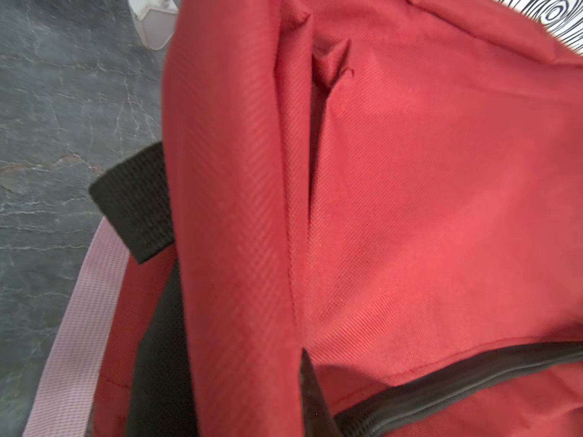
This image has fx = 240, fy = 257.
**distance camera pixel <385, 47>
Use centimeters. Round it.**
Approximately 10 cm.

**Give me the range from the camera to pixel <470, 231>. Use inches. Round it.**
Approximately 5 in.

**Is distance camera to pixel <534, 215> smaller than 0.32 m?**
Yes.

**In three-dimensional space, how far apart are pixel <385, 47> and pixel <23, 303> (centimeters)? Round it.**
Approximately 21 cm.

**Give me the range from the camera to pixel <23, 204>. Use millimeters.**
Approximately 130 mm.

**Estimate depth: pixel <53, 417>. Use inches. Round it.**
Approximately 5 in.

